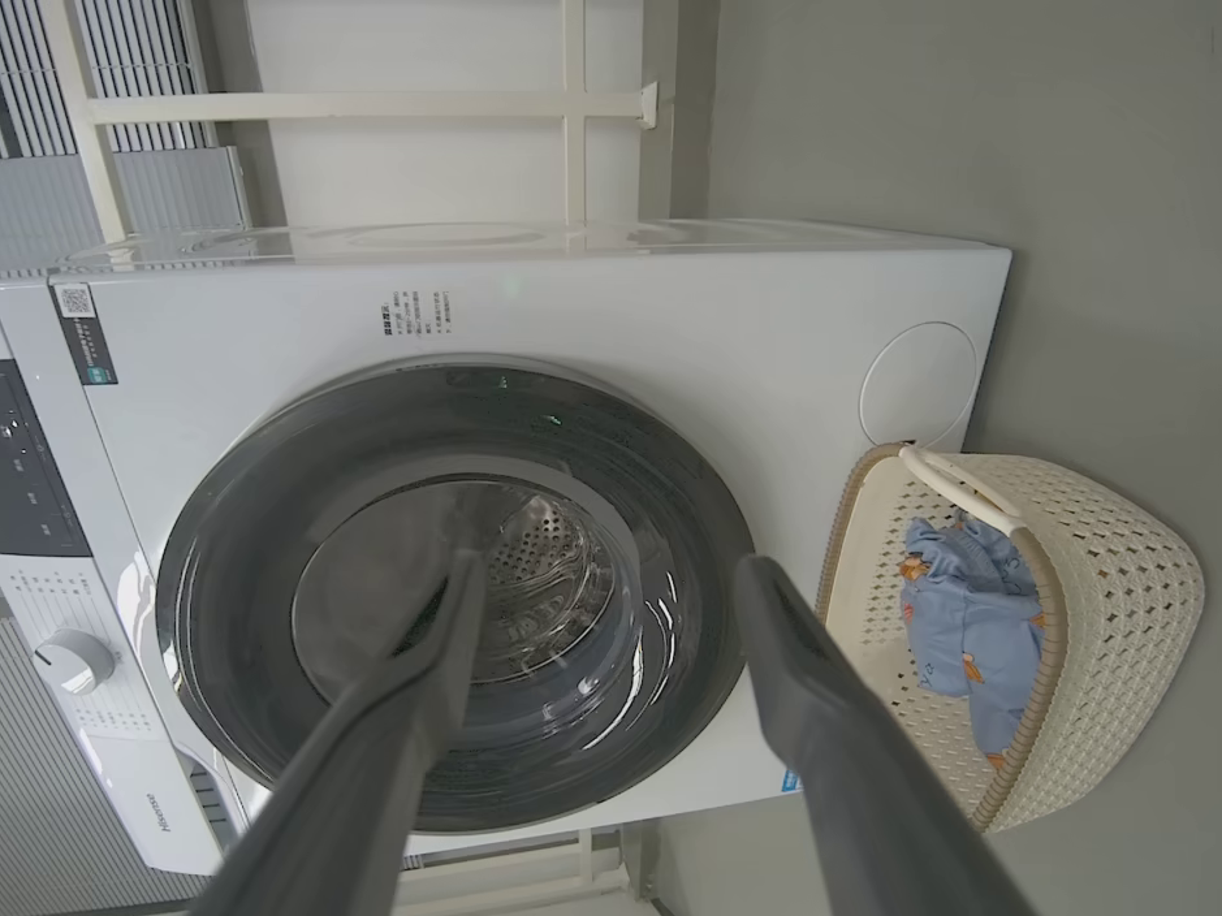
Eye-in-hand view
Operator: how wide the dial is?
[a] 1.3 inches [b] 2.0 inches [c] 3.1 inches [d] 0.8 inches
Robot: [b] 2.0 inches
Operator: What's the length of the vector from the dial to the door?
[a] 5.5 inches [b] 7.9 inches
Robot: [a] 5.5 inches
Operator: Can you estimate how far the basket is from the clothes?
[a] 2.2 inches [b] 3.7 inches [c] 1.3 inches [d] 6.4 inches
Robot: [b] 3.7 inches
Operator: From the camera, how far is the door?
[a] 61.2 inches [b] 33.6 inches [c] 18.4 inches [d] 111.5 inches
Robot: [c] 18.4 inches
